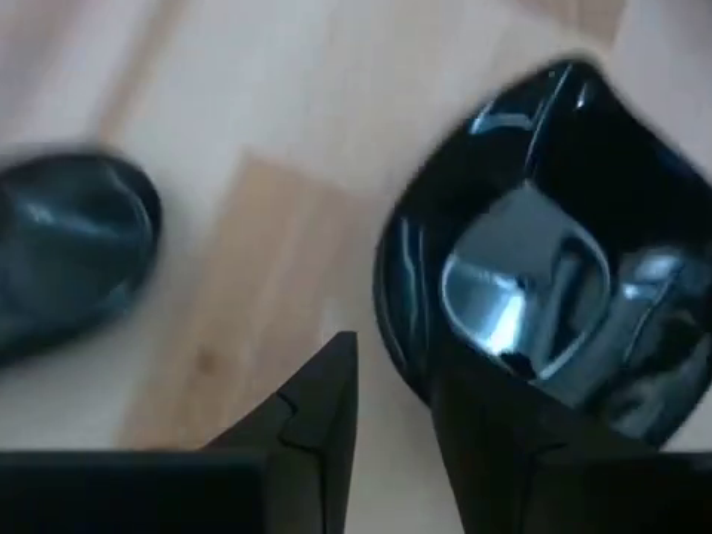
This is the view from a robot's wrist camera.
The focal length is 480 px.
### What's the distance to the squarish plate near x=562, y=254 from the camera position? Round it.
about 4 inches

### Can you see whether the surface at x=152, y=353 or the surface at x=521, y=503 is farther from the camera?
the surface at x=152, y=353

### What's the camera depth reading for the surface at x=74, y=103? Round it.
about 5 inches

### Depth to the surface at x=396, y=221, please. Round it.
about 4 inches

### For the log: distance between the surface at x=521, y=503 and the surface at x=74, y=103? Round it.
about 6 inches

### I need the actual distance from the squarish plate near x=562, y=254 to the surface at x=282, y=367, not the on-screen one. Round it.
about 3 inches

